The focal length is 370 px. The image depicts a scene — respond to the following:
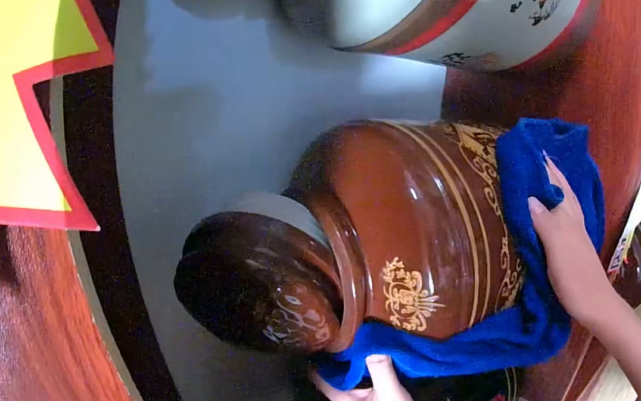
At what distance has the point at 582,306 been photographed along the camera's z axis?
201 mm

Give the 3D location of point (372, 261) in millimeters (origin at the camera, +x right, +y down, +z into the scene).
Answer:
(34, 40, 236)

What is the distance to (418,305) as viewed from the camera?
21.8 centimetres

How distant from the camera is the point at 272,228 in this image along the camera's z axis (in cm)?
23.9

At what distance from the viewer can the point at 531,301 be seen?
240 mm

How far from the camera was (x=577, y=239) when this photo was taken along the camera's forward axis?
219mm

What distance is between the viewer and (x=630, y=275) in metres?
0.45

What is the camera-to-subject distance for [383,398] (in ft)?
0.76

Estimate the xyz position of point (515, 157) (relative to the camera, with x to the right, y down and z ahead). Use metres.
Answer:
(0.146, -0.037, 0.252)

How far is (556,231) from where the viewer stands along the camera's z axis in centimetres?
22.0

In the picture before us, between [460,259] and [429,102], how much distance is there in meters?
0.34

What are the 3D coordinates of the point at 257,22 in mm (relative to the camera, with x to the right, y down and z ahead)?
(-82, -197, 375)

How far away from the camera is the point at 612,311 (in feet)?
0.63
